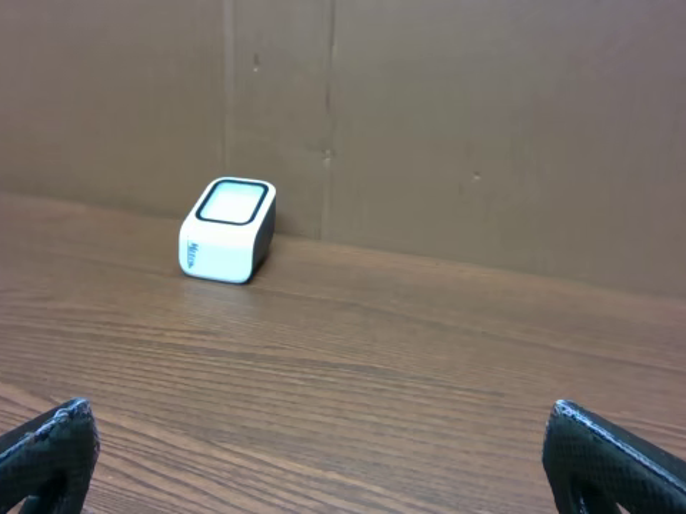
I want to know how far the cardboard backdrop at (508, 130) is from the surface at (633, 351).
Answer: 27.6 cm
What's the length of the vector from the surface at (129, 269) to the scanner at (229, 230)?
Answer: 13.8 cm
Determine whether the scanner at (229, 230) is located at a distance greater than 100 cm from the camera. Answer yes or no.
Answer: no
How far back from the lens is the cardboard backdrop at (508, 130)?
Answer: 56.1 cm
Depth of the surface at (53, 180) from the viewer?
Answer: 74.9 cm
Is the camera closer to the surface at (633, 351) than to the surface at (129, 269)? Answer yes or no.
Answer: yes
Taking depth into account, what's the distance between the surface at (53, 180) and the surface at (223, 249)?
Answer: 44.1 cm
